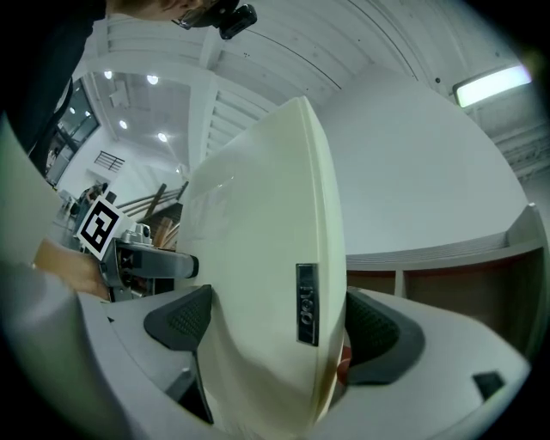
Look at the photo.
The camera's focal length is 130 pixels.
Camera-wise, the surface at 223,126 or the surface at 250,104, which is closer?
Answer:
The surface at 250,104
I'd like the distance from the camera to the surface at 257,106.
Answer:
1.33 m
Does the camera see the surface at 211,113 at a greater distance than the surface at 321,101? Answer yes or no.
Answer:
Yes
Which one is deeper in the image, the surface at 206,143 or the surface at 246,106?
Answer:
The surface at 206,143
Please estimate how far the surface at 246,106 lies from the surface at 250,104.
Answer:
0.08 m
